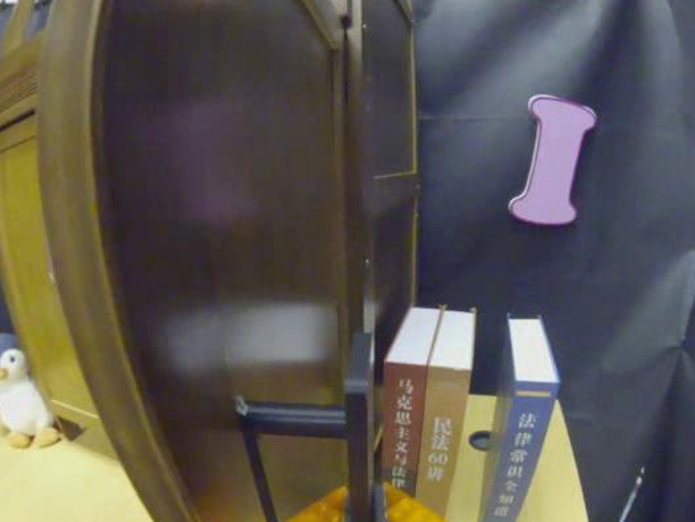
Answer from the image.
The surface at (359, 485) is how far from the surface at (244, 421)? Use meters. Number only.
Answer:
0.062
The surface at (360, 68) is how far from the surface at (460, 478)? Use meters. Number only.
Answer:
0.592
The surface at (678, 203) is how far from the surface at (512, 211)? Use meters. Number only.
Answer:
0.379
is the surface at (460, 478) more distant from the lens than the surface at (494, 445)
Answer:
yes
